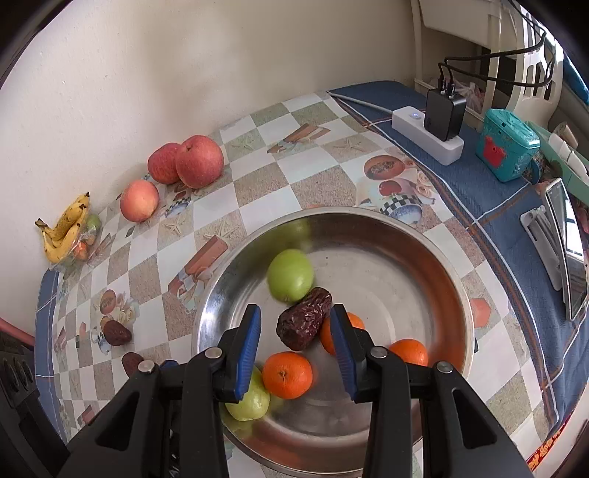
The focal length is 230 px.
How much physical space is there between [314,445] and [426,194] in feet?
0.873

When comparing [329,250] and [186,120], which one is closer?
[329,250]

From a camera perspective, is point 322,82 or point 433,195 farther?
point 322,82

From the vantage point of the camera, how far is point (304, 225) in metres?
0.206

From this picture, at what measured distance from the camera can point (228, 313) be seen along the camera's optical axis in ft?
0.649

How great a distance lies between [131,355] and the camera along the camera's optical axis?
18.6 centimetres

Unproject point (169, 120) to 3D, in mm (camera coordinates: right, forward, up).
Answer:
(-238, 330, 254)

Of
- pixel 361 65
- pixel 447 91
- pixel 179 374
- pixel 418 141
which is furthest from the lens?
pixel 361 65

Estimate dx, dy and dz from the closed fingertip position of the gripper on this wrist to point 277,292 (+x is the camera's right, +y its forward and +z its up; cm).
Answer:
(-1.4, 4.9, 0.5)

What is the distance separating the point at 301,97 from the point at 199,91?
192 millimetres

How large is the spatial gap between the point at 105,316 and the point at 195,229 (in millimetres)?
211

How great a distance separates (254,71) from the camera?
313 millimetres

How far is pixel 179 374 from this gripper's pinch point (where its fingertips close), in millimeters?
75

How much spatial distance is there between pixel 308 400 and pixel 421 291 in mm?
132

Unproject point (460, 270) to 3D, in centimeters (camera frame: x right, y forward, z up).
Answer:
(15.9, 17.2, -1.7)

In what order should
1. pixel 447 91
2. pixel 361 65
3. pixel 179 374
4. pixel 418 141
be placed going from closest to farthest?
pixel 179 374 → pixel 447 91 → pixel 418 141 → pixel 361 65

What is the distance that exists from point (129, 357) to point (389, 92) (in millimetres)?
600

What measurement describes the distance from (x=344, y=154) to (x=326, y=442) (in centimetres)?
30.3

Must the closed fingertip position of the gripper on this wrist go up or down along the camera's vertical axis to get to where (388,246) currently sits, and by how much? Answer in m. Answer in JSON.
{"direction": "up", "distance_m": 0.042}

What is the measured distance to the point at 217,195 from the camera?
0.284 m

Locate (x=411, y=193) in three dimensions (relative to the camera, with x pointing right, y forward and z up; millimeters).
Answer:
(128, 215, 65)

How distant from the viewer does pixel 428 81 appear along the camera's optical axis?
33.9cm

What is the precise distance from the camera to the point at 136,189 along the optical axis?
27.6cm

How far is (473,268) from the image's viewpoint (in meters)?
0.167

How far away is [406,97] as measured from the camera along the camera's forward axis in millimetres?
323

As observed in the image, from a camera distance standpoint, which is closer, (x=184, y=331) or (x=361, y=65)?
(x=184, y=331)

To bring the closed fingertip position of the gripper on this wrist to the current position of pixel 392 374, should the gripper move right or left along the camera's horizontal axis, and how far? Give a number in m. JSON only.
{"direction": "right", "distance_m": 0.031}
